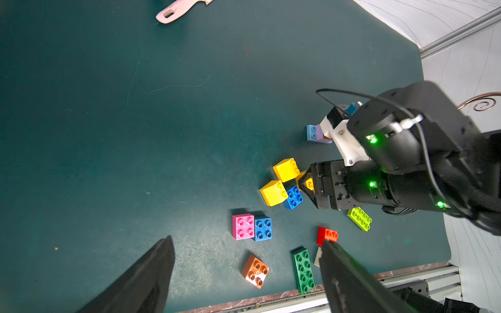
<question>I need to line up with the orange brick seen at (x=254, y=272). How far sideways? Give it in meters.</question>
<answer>0.011 meters to the right.</answer>
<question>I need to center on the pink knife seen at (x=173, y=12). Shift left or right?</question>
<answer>Left.</answer>
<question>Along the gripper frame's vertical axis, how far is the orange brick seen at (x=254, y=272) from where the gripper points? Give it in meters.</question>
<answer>0.190 meters down.</answer>
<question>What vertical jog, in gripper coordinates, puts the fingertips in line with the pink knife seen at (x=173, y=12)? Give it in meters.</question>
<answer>0.151 meters up.</answer>
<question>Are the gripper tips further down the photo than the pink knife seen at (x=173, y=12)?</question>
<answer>Yes.</answer>
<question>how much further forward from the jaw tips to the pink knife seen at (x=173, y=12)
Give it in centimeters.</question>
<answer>Approx. 28.8 centimeters.</answer>
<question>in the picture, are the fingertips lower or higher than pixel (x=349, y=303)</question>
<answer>Higher.</answer>
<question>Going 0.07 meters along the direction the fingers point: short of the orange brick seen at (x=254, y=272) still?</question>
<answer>Yes.</answer>
